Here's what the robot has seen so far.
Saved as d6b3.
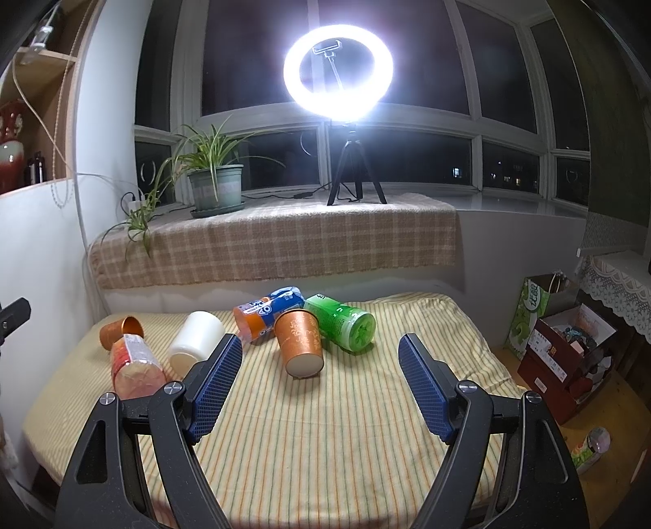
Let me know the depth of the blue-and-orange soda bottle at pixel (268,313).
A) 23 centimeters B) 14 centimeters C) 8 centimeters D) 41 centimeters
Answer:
D
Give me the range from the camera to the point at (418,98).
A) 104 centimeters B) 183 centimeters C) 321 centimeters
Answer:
A
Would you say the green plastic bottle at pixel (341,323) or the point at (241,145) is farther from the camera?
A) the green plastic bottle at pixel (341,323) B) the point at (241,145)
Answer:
B
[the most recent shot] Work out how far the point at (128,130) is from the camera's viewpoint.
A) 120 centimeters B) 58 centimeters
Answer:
B
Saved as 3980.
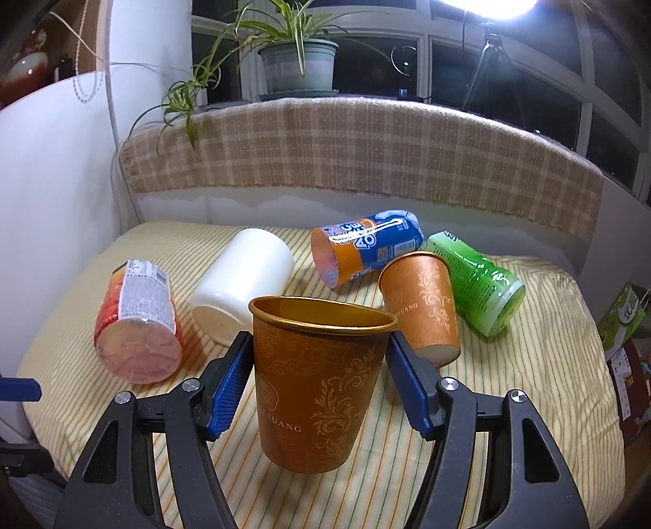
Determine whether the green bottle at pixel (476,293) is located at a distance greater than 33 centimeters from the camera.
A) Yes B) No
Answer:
B
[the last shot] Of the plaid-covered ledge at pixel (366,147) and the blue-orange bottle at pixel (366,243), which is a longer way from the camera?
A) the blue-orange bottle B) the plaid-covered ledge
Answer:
B
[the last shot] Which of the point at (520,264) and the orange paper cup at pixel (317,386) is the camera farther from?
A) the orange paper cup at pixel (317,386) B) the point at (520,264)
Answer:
B
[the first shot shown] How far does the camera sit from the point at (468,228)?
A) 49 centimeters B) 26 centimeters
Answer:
A
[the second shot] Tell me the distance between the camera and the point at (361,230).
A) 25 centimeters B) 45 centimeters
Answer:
A
